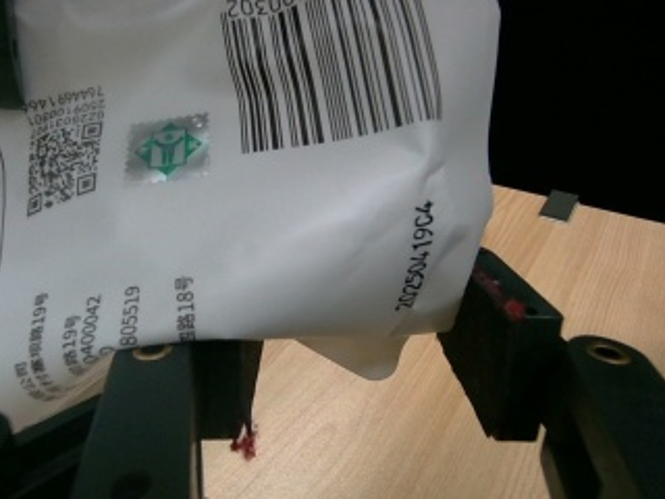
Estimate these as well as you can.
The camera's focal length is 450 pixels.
What distance separates the surface at (657,290) from the camera (metres)? Use a full sentence.
The depth of the surface at (657,290) is 0.285 m.
What's the range from the camera to the surface at (188,152) (metres)? Use a full sentence.
The surface at (188,152) appears at a camera distance of 0.063 m.
If you measured straight from the surface at (208,238) to the surface at (188,152) with a ruler, what would you get (metres)? Use a full sentence.
distance from the surface at (208,238) to the surface at (188,152) is roughly 0.013 m
Estimate how far the surface at (229,190) lies from the surface at (329,152) in the physical scene. Answer in metres. Use a full sentence.
Measured in 3D, the distance from the surface at (329,152) to the surface at (229,190) is 0.015 m.
Quick check: how far is the surface at (472,233) from the surface at (657,290) (metres)? Use a full sentence.
Taking depth into account, the surface at (472,233) and the surface at (657,290) are 0.280 m apart.
